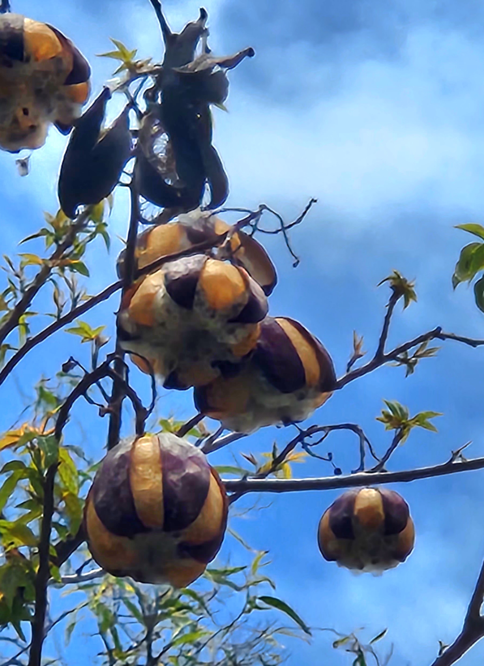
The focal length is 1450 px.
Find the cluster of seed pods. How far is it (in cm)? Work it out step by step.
Pixel: (222, 327)
Edges: (140, 237), (301, 419)
Apparent span = sqrt((301 - 140)**2 + (419 - 237)**2) = 243 px
Actual span ~ 18.8 cm
Distance from the camera = focal length * actual span / apparent span = 1450 * 18.8 / 243 = 112.2 cm
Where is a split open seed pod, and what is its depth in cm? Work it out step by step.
Pixel: (204, 234)
Edges: (140, 234), (269, 258)
Apparent span = sqrt((269 - 140)**2 + (258 - 234)**2) = 131 px
Actual span ~ 10.9 cm
Distance from the camera = focal length * actual span / apparent span = 1450 * 10.9 / 131 = 120.6 cm
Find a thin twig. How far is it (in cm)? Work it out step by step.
Pixel: (118, 348)
Edges: (110, 448), (132, 178)
Apparent span = sqrt((132 - 110)**2 + (448 - 178)**2) = 271 px
Actual span ~ 22.5 cm
Distance from the camera = focal length * actual span / apparent span = 1450 * 22.5 / 271 = 120.4 cm
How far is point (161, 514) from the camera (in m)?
1.017
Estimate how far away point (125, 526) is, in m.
1.021
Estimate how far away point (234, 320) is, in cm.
108.1
